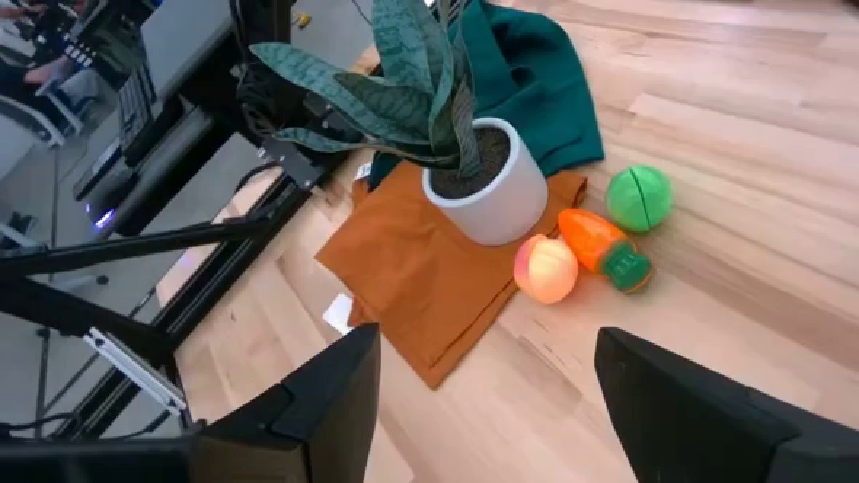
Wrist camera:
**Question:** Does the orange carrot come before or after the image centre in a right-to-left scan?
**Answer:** Before

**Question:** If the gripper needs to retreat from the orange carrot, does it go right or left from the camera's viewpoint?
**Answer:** Left

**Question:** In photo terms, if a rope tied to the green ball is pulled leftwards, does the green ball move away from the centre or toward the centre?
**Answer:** Toward the centre

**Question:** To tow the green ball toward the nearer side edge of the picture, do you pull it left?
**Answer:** No

